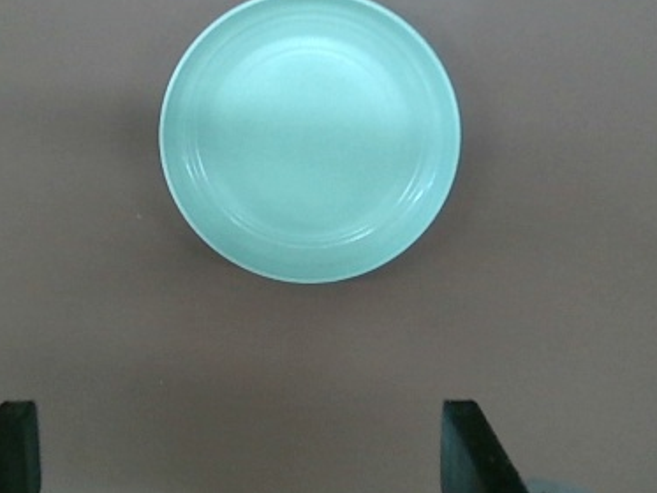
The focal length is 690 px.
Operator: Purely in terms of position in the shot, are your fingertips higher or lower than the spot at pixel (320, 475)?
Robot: In the shot, the fingertips appear higher than the spot at pixel (320, 475).
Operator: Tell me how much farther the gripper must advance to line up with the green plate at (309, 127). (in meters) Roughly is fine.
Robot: 0.31 meters.
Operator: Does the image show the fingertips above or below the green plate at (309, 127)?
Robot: The fingertips appear below the green plate at (309, 127) in the image.
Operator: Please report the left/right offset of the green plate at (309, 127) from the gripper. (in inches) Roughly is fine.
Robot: 1 inch right.
